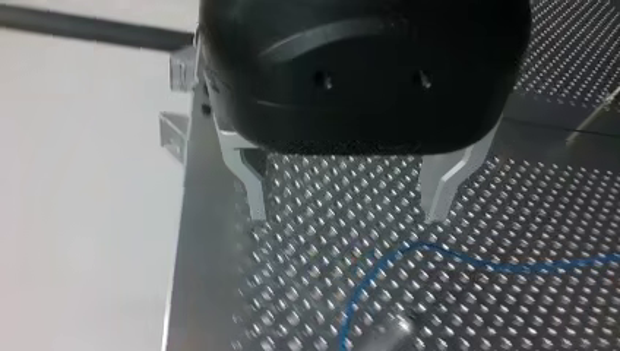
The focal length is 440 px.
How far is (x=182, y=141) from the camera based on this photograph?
0.448 metres

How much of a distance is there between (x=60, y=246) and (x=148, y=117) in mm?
171

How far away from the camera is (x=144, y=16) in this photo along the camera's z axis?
563 mm

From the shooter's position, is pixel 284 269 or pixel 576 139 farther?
pixel 576 139

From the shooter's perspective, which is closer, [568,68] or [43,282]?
[43,282]

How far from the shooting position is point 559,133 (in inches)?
22.73

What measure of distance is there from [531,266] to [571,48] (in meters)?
0.470

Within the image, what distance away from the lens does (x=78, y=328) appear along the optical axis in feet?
1.059

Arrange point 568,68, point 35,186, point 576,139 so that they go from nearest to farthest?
point 35,186 < point 576,139 < point 568,68

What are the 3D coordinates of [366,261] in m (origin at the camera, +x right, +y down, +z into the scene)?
(0.045, 0.064, 0.394)

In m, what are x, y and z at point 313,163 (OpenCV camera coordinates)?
(-0.001, -0.027, 0.448)

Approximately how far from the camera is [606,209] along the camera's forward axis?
0.508 meters

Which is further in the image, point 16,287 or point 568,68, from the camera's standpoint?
point 568,68

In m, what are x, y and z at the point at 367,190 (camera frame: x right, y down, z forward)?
(0.053, 0.002, 0.442)

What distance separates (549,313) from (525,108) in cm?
29.8

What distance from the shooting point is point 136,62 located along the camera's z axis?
0.530 m

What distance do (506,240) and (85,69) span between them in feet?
1.612

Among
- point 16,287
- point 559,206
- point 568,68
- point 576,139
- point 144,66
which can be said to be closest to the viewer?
point 16,287

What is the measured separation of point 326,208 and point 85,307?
0.698 feet

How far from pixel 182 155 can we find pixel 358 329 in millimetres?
244

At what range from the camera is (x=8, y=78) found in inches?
18.38

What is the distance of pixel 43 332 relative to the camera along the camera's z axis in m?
0.314

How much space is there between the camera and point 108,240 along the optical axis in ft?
1.236
